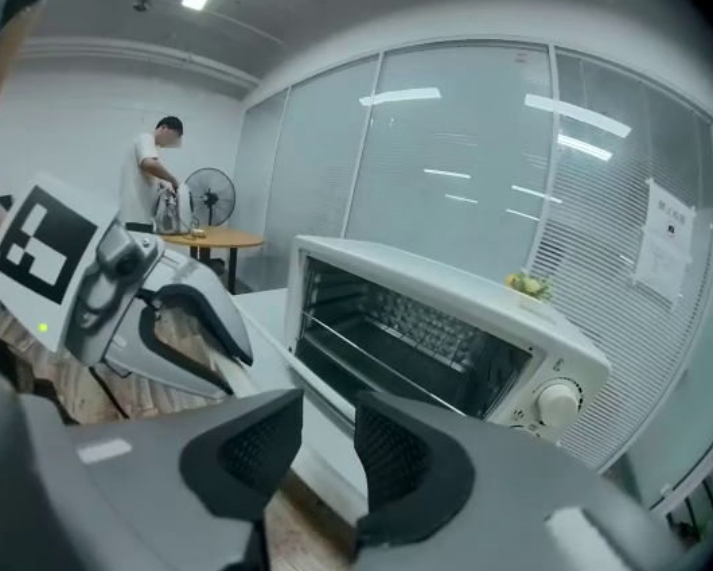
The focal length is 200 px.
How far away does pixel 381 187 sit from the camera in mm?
1223

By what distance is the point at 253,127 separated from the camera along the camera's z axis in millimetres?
2040

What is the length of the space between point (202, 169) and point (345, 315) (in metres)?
2.962

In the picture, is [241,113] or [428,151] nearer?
[428,151]

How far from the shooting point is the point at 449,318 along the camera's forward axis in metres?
0.425

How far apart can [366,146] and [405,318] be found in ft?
4.147

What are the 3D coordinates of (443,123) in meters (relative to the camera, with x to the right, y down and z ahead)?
(0.506, -0.899, 0.944)

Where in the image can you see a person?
(152, 173)

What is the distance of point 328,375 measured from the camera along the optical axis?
0.360 m

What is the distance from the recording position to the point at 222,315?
0.134 meters

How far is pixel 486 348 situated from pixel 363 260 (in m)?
0.335

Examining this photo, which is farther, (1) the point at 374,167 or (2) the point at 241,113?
(2) the point at 241,113

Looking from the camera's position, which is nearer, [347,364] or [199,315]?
[199,315]

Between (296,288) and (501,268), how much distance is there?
0.988 metres

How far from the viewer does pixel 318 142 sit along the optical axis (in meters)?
1.465

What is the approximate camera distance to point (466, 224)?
38.40 inches

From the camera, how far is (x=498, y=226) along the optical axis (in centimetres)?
88.6

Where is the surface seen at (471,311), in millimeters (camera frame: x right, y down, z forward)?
(112, 25, 187)
